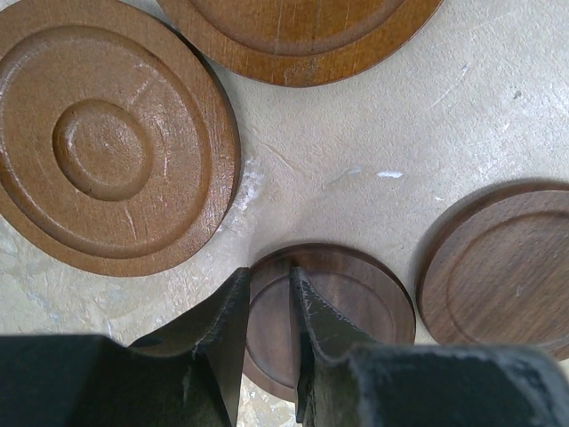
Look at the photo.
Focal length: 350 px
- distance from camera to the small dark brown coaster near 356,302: 0.156 metres
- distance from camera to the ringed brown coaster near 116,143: 0.138 metres
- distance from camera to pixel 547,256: 0.145 metres
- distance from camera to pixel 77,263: 0.151 metres
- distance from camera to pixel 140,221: 0.146 metres
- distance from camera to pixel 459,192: 0.140 metres
